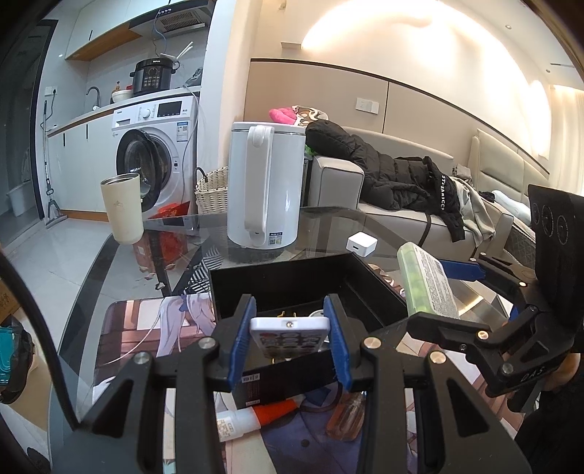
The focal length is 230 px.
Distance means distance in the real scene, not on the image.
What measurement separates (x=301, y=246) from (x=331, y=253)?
6.0cm

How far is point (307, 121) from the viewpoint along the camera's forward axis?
1.225 m

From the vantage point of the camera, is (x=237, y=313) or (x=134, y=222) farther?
(x=134, y=222)

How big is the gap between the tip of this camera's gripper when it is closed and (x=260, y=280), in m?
0.111

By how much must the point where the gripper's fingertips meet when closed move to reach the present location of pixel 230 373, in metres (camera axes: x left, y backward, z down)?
(0.021, 0.064, 0.011)

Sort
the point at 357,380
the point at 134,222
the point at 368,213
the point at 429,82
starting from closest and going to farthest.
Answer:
the point at 357,380 < the point at 134,222 < the point at 368,213 < the point at 429,82

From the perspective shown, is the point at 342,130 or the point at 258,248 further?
the point at 342,130

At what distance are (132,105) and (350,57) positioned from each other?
1.502m

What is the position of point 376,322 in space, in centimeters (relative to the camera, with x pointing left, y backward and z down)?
(-9.9, -23.2, 9.2)

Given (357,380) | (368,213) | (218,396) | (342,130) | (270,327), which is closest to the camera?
(357,380)

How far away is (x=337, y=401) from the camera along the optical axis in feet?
0.548

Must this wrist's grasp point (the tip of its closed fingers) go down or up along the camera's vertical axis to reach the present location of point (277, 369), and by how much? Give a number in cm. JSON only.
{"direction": "down", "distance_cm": 5.0}

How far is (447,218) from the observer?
97.6 centimetres

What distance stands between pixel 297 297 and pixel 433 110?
1.899 meters

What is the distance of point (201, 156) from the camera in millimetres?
1047

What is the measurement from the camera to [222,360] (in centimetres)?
7.1

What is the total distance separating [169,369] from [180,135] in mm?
1212

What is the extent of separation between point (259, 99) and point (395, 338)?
1648 mm

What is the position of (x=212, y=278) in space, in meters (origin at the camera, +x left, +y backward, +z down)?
(0.078, -0.211, 0.035)

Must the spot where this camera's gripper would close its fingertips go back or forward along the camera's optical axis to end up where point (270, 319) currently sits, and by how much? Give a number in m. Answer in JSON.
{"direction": "back", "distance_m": 0.028}

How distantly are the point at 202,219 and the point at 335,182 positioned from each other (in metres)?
0.577

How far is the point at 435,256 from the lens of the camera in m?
1.036

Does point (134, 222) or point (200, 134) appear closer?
point (134, 222)

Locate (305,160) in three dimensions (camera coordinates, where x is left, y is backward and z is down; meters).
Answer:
(-0.084, -1.209, -0.461)

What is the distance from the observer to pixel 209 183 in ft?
3.342

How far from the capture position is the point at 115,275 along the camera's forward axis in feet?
0.918

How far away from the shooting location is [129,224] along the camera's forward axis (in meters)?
0.344
